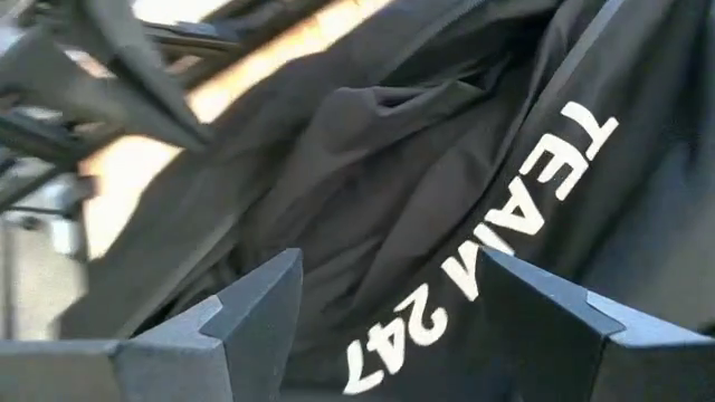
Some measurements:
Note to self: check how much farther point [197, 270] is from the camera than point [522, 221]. approximately 5.0 cm
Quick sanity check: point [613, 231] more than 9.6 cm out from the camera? yes
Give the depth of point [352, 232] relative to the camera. approximately 25.3 cm
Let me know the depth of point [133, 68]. approximately 14.7 cm
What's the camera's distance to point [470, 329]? approximately 21.7 cm
